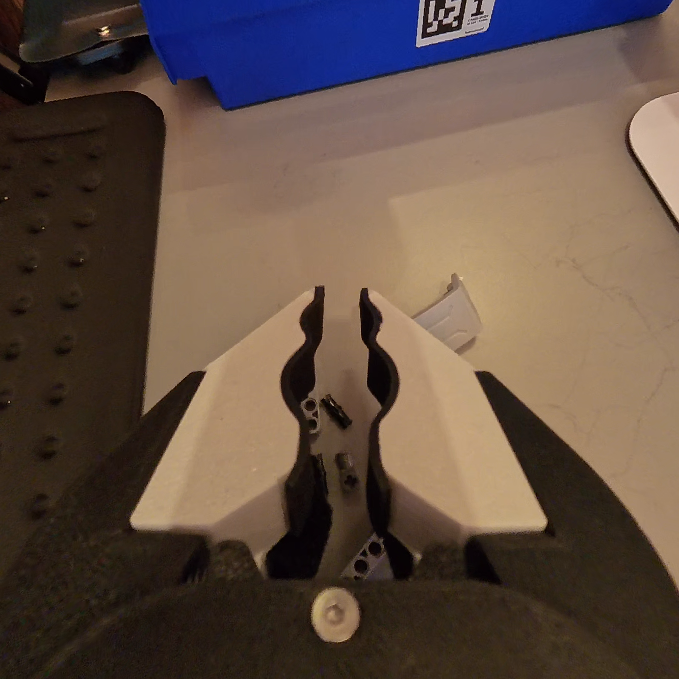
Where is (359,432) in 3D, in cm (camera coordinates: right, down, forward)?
(0.9, 4.0, 17.7)

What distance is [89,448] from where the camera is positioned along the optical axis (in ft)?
0.544

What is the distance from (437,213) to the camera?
20.8 cm

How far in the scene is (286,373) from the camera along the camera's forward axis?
0.093 m

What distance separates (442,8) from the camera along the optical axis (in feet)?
0.676

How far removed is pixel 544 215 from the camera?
0.202 m

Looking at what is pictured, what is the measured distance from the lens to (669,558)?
0.152 m

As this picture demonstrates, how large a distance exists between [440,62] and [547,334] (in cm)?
17.4

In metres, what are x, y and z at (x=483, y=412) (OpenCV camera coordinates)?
(0.029, 0.015, 0.084)

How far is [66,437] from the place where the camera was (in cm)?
16.6

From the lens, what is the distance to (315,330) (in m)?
0.127

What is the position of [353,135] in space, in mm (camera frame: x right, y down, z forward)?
(8, -115, 229)

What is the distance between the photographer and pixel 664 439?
164 millimetres
